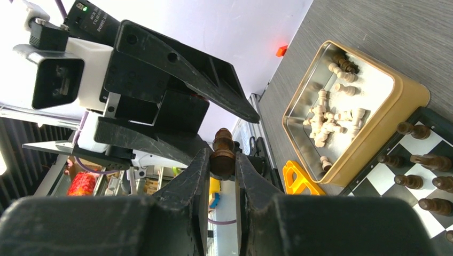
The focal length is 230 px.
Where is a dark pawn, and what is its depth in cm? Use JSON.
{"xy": [411, 181], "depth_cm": 24.9}
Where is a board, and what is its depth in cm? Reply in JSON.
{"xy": [373, 183], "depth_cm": 30.3}
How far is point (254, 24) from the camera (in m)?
0.661
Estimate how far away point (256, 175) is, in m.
0.100
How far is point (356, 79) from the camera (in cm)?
38.0
